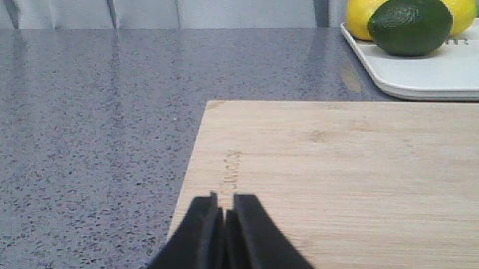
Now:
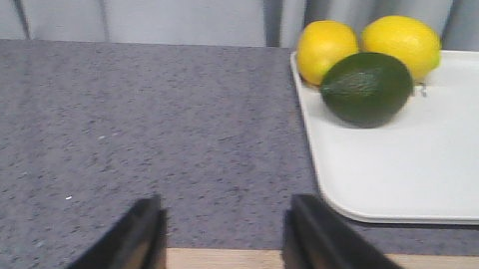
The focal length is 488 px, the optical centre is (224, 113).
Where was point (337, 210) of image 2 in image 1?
[393, 92]
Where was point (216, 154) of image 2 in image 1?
[280, 74]
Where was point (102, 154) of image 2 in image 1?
[183, 76]
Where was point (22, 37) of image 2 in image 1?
[110, 26]
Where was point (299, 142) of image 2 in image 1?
[354, 68]
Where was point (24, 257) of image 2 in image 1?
[127, 117]
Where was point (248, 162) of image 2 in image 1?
[310, 77]
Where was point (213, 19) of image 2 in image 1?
[269, 3]
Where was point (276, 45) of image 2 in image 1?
[327, 25]
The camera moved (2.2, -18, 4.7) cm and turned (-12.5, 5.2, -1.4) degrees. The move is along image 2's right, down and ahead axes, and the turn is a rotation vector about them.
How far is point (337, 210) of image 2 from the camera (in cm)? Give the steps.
Match in image 1: (393, 92)
Lens distortion: small
Corrected for the turn = (393, 92) rotated by (12.5, -5.2, 1.4) degrees = (351, -12)
Parallax in y = -12 − 210 = -222 px
Pixels from centre = -12 − 113 = -125 px
Depth = (focal length × move down − pixels from centre × move ahead) / parallax = (488 × (-18) − (-125) × 4.7) / (-222) = (-8784 − (-587.5)) / (-222) = -8196.5 / (-222) = 36.9 cm
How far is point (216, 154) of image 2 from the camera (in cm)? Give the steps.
Match in image 1: (280, 74)
Lens distortion: small
Corrected for the turn = (280, 74) rotated by (12.5, -5.2, 1.4) degrees = (239, -35)
Parallax in y = -35 − 154 = -189 px
Pixels from centre = -35 − 113 = -148 px
Depth = (focal length × move down − pixels from centre × move ahead) / parallax = (488 × (-18) − (-148) × 4.7) / (-189) = (-8784 − (-695.6)) / (-189) = -8088.4 / (-189) = 42.8 cm
